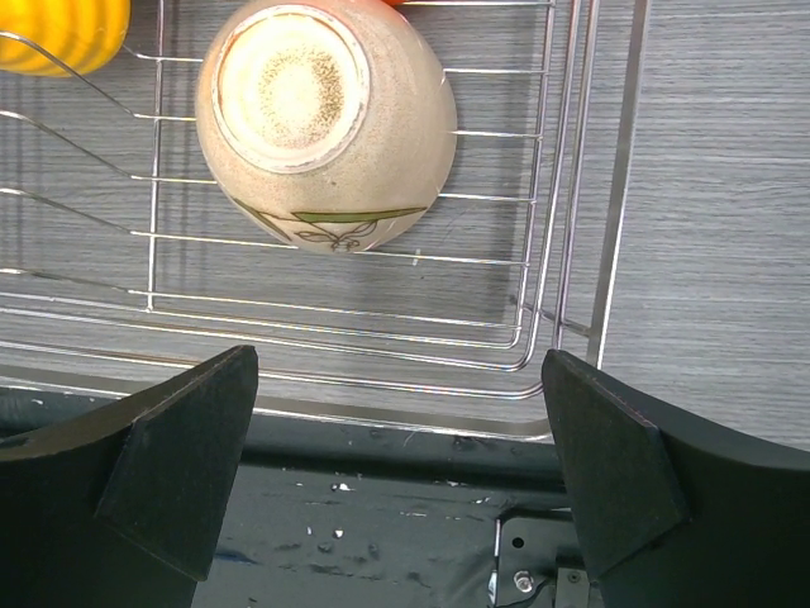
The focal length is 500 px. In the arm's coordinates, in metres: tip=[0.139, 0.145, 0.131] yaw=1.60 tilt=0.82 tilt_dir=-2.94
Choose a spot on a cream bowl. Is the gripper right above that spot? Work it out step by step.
Cream bowl: pixel (323, 120)
Spot straight below the gripper: (440, 322)
Offset right in the image ≈ -0.034 m
Offset up in the image ≈ 0.081 m
Image right, in the arm's axes = (cos(yaw), sin(yaw)) = (cos(1.60), sin(1.60)) = (-0.029, 1.000)
Image up, in the arm's axes = (-sin(yaw), cos(yaw)) = (-1.000, -0.029)
Move = offset right × image right + offset up × image up = -0.034 × (-0.029, 1.000) + 0.081 × (-1.000, -0.029) = (-0.080, -0.036) m
Goal = tip + move = (0.139, 0.145) + (-0.080, -0.036) = (0.059, 0.109) m
Distance to move = √((-0.080)² + (-0.036)²) = 0.088 m
Lined up (within 0.02 m)? 0.088 ≥ 0.02, so no
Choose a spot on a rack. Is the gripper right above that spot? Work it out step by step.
Rack: pixel (557, 253)
Spot straight below the gripper: (440, 322)
Offset right in the image ≈ 0.060 m
Offset up in the image ≈ 0.037 m
Image right, in the arm's axes = (cos(yaw), sin(yaw)) = (cos(1.60), sin(1.60)) = (-0.029, 1.000)
Image up, in the arm's axes = (-sin(yaw), cos(yaw)) = (-1.000, -0.029)
Move = offset right × image right + offset up × image up = 0.060 × (-0.029, 1.000) + 0.037 × (-1.000, -0.029) = (-0.039, 0.059) m
Goal = tip + move = (0.139, 0.145) + (-0.039, 0.059) = (0.100, 0.204) m
Distance to move = √((-0.039)² + 0.059²) = 0.071 m
Lined up (within 0.02 m)? 0.071 ≥ 0.02, so no
